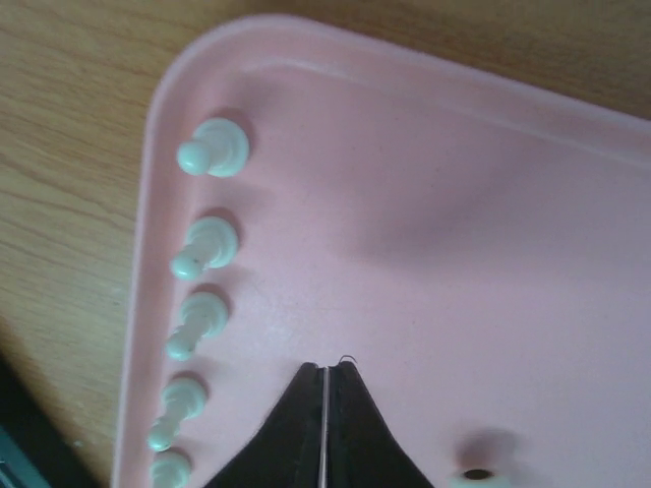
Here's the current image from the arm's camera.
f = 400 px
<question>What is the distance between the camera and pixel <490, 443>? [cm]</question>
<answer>14.0 centimeters or so.</answer>
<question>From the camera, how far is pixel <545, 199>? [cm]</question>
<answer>10.8 centimeters.</answer>
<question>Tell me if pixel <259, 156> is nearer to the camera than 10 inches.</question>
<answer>Yes</answer>
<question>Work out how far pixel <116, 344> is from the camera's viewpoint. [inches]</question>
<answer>That's 5.7 inches.</answer>
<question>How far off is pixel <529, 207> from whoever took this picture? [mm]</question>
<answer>It's roughly 110 millimeters from the lens.</answer>
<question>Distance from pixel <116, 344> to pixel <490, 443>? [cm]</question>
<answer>Close to 13.9 centimeters.</answer>
